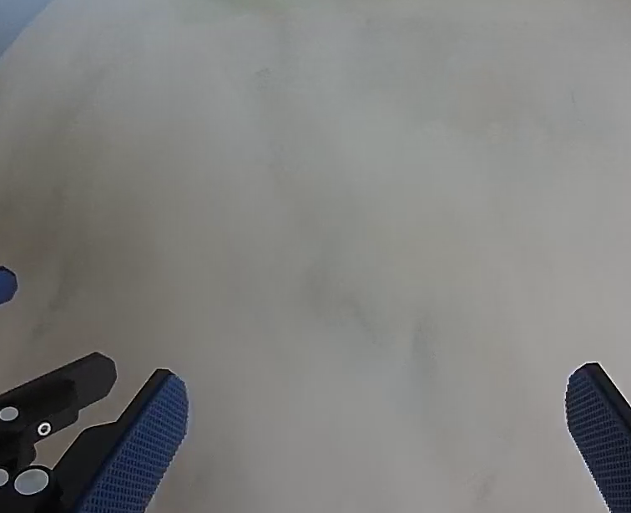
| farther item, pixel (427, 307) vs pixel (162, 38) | Pixel (162, 38). |
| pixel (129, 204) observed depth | 11.6 inches. |
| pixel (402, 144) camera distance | 9.7 inches. |
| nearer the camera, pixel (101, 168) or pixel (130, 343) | Pixel (130, 343). |
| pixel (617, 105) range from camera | 8.5 inches. |
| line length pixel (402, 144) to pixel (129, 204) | 6.5 inches. |
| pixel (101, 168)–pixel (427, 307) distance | 9.5 inches. |
